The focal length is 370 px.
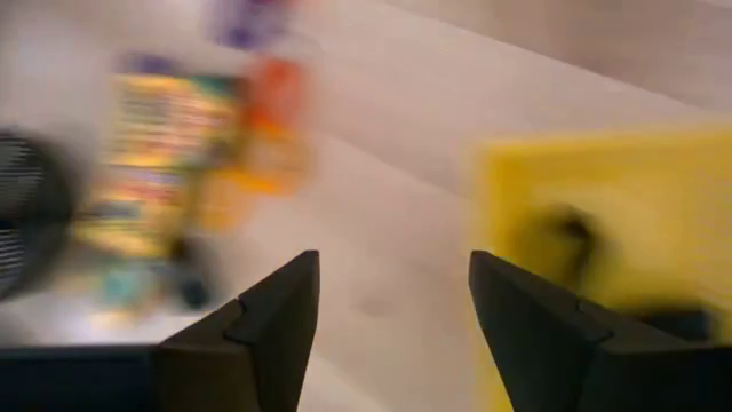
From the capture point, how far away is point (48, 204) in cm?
36.6

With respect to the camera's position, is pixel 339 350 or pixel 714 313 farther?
pixel 339 350

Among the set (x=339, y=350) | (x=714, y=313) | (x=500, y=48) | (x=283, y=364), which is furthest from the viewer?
(x=339, y=350)

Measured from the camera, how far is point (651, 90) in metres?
0.198

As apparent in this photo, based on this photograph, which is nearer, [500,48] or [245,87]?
[500,48]

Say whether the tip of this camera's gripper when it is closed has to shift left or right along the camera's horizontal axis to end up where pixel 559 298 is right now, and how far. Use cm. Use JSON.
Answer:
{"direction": "right", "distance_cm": 2.9}

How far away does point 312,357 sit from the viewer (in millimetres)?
265

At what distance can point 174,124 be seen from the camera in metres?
0.285

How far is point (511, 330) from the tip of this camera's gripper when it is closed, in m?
0.036

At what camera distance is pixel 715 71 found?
189 mm

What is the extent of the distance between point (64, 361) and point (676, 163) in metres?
0.250

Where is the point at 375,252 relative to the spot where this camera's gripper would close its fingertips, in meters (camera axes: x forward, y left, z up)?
(0.141, 0.003, -0.014)

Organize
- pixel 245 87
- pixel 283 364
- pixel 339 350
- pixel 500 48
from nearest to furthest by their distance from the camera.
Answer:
pixel 283 364 → pixel 500 48 → pixel 339 350 → pixel 245 87

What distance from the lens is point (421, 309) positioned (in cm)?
23.9

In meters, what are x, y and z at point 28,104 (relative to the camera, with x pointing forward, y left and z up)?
(0.388, 0.353, 0.104)

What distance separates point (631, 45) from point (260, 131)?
0.239m

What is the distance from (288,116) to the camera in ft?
0.898

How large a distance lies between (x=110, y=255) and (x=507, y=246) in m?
0.321

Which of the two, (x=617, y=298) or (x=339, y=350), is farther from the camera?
(x=339, y=350)

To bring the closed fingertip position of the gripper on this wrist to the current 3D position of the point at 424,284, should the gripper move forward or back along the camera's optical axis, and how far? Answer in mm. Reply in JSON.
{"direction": "forward", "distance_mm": 130}

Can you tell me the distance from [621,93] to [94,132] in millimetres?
425

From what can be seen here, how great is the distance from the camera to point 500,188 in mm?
221

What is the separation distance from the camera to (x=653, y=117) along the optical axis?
7.79 inches

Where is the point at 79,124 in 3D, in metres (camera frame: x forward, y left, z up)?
(0.359, 0.277, 0.077)

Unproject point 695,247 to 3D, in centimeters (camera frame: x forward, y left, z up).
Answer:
(18.8, -16.9, -2.2)

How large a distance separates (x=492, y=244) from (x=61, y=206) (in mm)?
398

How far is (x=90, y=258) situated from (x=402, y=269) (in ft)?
0.993
